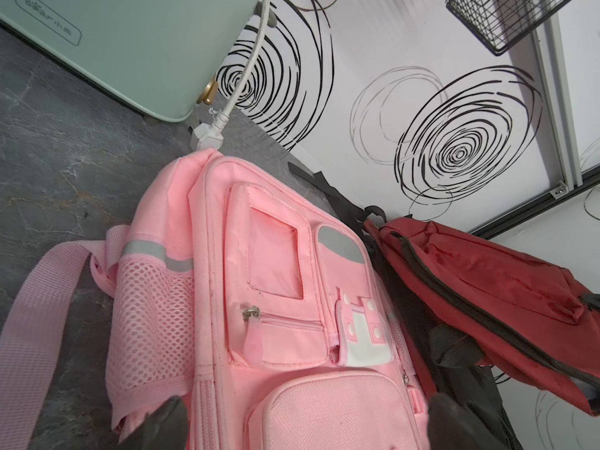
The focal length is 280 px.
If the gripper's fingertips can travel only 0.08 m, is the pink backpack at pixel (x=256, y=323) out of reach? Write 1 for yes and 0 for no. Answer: 1
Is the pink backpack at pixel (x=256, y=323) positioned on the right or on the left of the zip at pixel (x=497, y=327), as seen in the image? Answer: left
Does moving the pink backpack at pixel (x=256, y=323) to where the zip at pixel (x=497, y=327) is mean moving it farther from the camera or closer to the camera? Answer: farther
